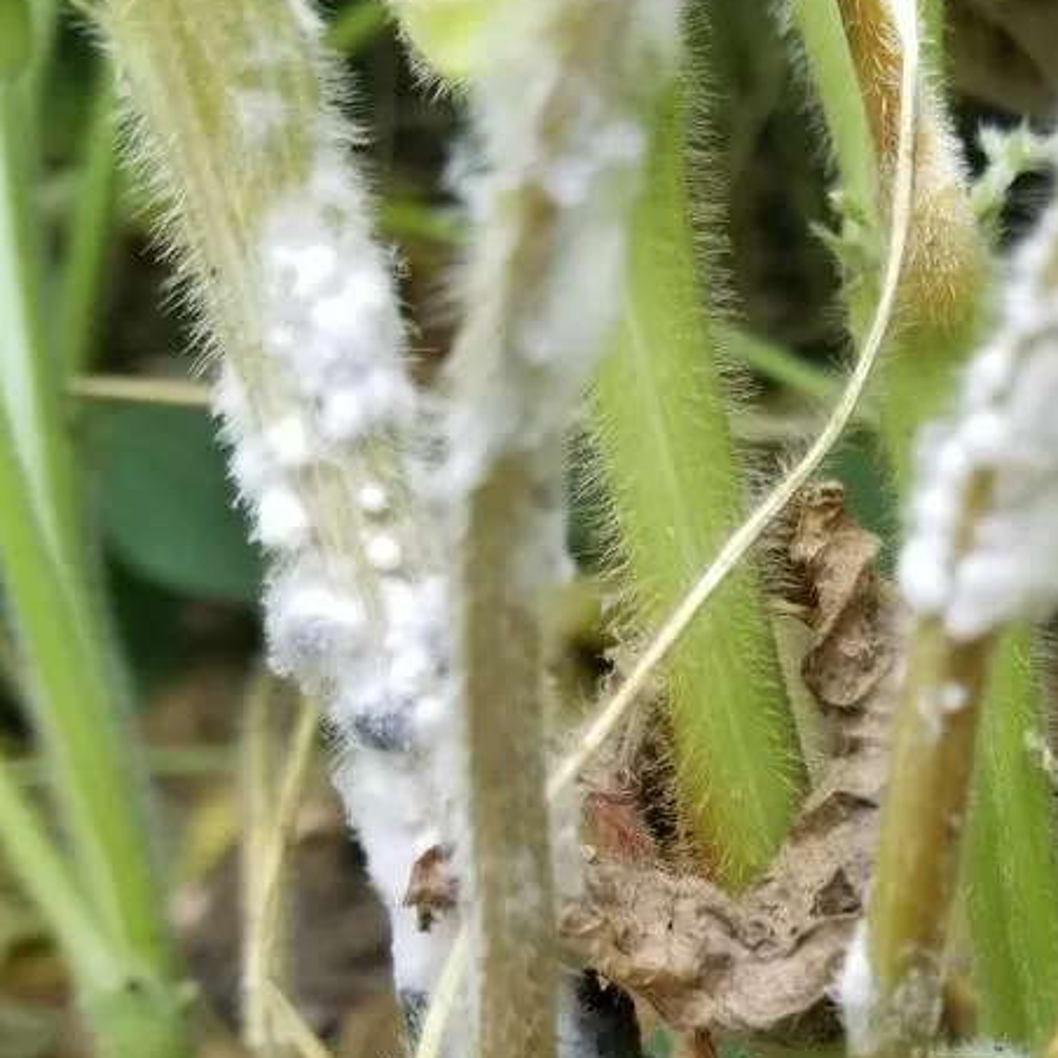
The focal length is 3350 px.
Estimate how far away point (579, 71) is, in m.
0.152
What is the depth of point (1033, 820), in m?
0.228
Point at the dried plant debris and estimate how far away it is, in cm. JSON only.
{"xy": [820, 855], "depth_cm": 20.5}
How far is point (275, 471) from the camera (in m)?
0.209
